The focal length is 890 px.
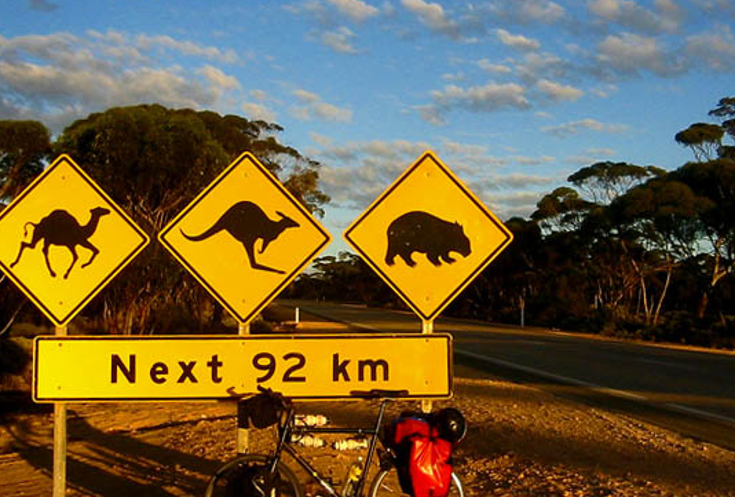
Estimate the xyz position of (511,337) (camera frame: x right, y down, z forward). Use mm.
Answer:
(4901, 3047, 30244)

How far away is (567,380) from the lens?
16.6 m

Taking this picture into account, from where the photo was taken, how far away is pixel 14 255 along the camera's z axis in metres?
5.89

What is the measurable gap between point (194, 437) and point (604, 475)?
4.67 m

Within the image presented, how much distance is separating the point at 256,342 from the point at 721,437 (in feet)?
22.4

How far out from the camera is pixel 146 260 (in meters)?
27.0

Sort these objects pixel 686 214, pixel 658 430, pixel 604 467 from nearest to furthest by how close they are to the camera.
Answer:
pixel 604 467 → pixel 658 430 → pixel 686 214

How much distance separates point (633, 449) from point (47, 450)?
21.8 ft

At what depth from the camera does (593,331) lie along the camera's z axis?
4202 centimetres

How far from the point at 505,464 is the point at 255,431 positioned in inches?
120

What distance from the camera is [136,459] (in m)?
9.11

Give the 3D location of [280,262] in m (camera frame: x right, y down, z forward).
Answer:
(-0.60, 0.09, 6.14)

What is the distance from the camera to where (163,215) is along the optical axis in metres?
27.8

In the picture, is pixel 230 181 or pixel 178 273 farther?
pixel 178 273

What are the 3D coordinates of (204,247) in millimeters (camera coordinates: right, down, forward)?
(-1114, -10, 6111)

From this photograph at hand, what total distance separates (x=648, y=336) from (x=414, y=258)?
109 ft

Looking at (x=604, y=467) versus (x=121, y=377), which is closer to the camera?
(x=121, y=377)

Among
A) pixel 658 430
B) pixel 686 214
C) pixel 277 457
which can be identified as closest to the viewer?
pixel 277 457

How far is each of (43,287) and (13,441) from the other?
6626 mm

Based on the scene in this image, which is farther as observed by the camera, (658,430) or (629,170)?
(629,170)

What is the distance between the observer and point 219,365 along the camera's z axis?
5864 mm

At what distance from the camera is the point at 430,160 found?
236 inches

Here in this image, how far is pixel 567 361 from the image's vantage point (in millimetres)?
20792
